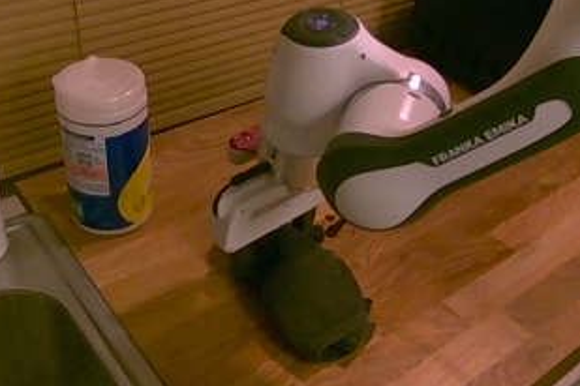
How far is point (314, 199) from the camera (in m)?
0.84
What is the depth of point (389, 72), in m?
0.68
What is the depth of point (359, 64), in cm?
67.7
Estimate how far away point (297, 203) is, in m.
0.82
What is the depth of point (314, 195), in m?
0.83
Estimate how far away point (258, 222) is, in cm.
78.8
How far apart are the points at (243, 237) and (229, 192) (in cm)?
6.5
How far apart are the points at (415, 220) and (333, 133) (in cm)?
13.2
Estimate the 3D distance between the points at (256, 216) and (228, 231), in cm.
3.3
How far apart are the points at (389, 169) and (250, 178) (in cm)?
19.0
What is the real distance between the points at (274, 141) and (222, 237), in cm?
12.2
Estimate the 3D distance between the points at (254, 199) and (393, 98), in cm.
18.6
